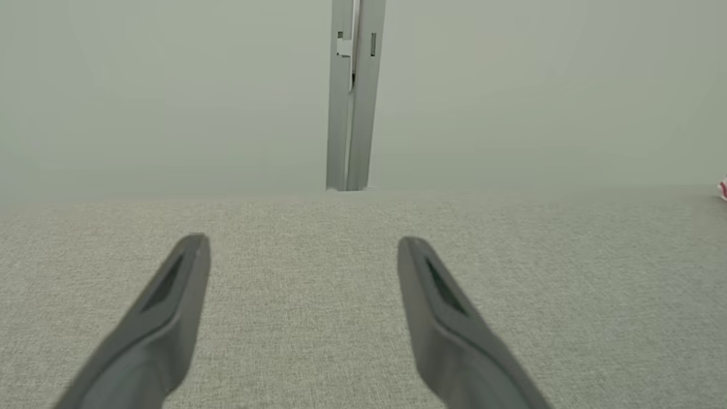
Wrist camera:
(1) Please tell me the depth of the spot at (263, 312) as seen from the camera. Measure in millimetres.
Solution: 313 mm
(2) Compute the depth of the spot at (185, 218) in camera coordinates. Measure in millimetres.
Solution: 434 mm
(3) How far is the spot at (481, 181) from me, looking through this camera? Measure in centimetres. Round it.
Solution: 92 cm
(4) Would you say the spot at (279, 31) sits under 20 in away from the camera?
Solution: No
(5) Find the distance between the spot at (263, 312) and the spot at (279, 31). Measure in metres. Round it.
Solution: 0.54 m
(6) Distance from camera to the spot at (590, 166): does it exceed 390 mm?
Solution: Yes
